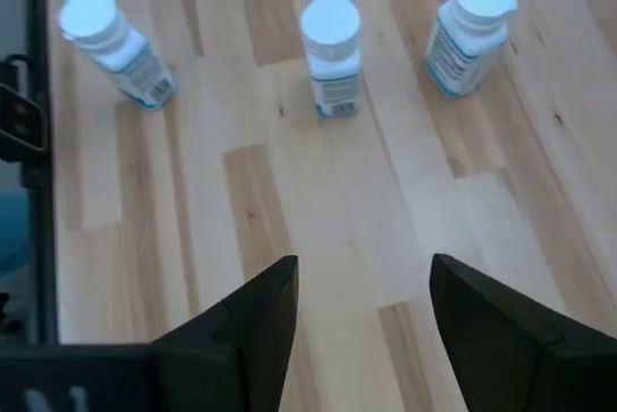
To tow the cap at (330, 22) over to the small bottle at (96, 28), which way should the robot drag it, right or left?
left
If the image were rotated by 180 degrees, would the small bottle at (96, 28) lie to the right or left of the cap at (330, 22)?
right
